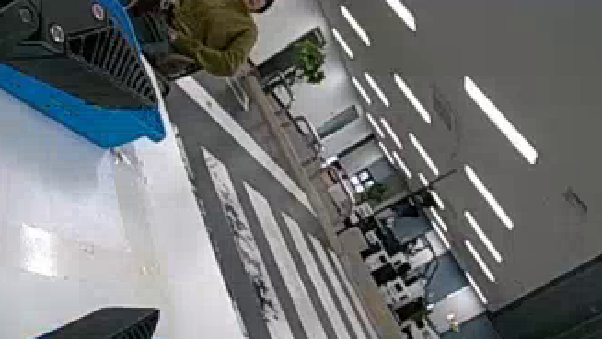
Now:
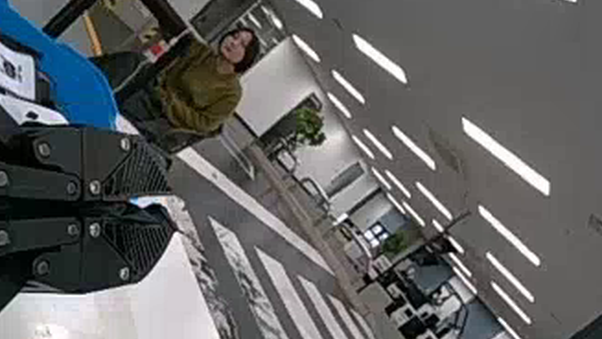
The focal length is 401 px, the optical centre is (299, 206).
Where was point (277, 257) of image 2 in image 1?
[263, 192]
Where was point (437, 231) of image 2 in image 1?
[421, 184]
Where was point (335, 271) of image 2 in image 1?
[318, 213]
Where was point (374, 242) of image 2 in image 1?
[359, 188]
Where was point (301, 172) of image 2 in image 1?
[295, 109]
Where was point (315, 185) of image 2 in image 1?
[308, 124]
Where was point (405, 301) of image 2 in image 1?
[381, 248]
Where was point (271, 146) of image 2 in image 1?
[268, 78]
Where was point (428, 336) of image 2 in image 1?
[397, 282]
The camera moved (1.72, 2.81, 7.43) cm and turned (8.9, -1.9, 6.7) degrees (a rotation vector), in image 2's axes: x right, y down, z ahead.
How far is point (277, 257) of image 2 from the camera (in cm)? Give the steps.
Same point in image 1: (263, 192)
Lens distortion: small
Corrected for the turn = (263, 192) rotated by (-8.9, 1.9, -6.7) degrees = (278, 258)
Parallax in x = 278 - 277 = 1 px, too small to triangulate
Depth by eye ≈ 466.8 cm
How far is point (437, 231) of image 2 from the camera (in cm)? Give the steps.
Same point in image 1: (421, 184)
Lens distortion: small
Corrected for the turn = (421, 184) rotated by (-8.9, 1.9, -6.7) degrees = (436, 231)
Parallax in x = 436 - 437 = -1 px, too small to triangulate
Depth by eye ≈ 753.5 cm
